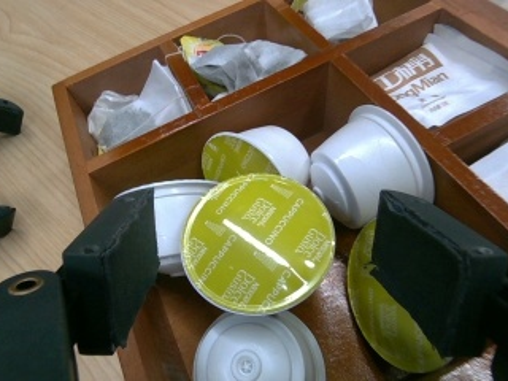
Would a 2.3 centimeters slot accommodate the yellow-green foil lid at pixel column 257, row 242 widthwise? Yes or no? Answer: No
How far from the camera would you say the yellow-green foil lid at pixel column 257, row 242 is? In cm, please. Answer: Around 11.7 centimeters
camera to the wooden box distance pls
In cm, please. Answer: Around 16.8 centimeters
